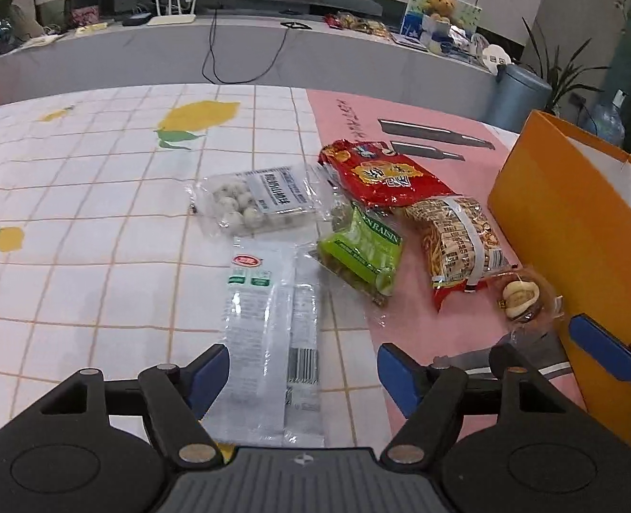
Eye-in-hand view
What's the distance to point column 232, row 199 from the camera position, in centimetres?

25.8

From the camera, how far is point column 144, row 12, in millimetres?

1188

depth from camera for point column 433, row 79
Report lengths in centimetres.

139.8

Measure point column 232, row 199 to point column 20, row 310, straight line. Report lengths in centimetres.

17.6

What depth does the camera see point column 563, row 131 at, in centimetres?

27.4

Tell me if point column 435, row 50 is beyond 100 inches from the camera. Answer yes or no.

No.

